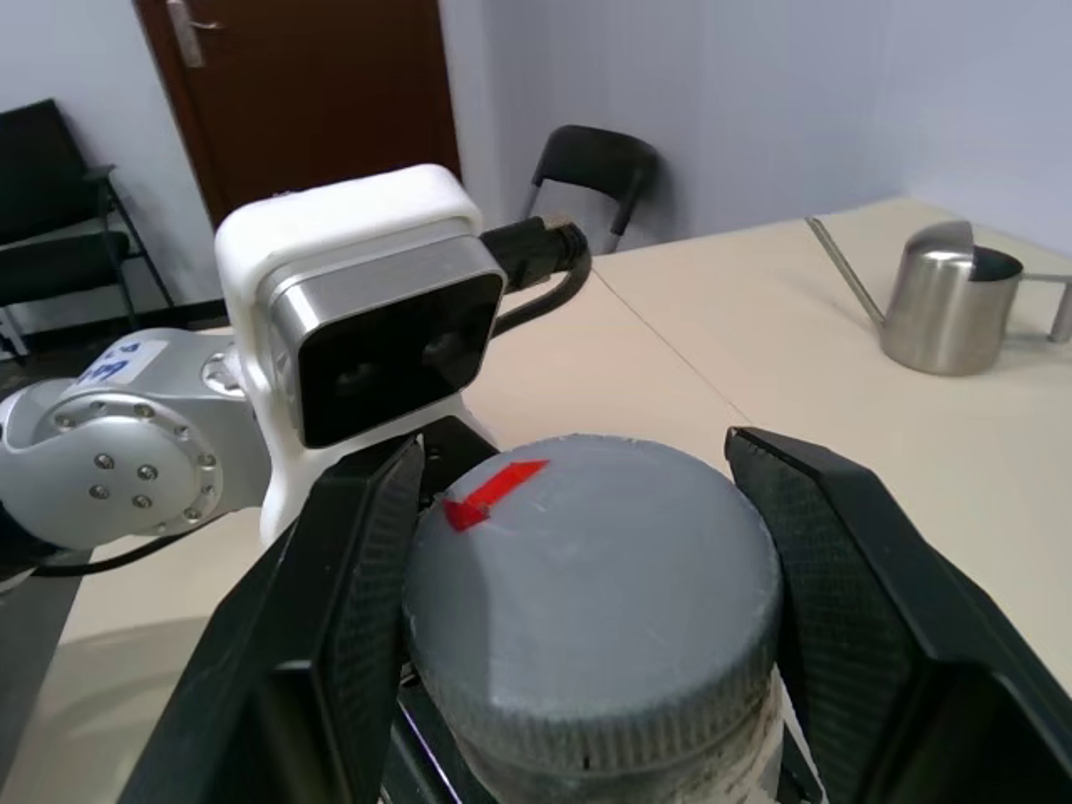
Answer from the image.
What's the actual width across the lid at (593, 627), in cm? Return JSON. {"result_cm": 4.4}
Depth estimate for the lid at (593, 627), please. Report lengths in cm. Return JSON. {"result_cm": 7.3}
